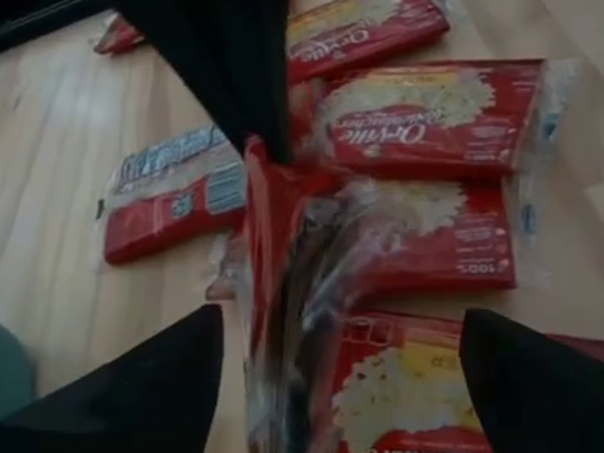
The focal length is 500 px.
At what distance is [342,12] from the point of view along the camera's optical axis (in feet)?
1.361

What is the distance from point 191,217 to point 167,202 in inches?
1.18

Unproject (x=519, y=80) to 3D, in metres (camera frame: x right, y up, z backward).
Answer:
(0.128, 0.086, -0.293)

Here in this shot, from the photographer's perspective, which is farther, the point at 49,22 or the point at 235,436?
the point at 49,22

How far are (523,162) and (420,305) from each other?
0.100 m

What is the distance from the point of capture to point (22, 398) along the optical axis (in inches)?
10.73

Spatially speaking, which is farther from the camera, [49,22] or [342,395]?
[49,22]

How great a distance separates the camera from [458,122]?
28.9 cm

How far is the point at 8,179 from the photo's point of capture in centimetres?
44.4

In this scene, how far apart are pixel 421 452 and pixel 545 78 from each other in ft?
0.826

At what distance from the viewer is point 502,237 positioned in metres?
0.246

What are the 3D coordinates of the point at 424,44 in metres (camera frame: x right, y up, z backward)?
(0.094, 0.138, -0.380)

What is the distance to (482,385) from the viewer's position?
0.307 ft

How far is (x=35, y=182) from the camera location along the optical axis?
428 mm

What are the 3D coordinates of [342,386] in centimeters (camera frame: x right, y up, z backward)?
(1.9, -7.5, -22.8)

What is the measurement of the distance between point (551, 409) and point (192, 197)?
0.283 m

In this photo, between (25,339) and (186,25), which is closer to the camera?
(186,25)

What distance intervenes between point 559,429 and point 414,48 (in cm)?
35.4

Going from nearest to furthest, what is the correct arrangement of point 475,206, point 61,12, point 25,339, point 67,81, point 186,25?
point 186,25 → point 475,206 → point 25,339 → point 67,81 → point 61,12

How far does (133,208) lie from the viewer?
34.5cm

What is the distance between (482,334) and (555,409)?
0.86 inches

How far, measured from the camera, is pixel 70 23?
60.8 centimetres

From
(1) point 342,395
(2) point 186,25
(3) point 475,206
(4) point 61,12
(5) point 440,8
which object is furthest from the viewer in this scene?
(4) point 61,12
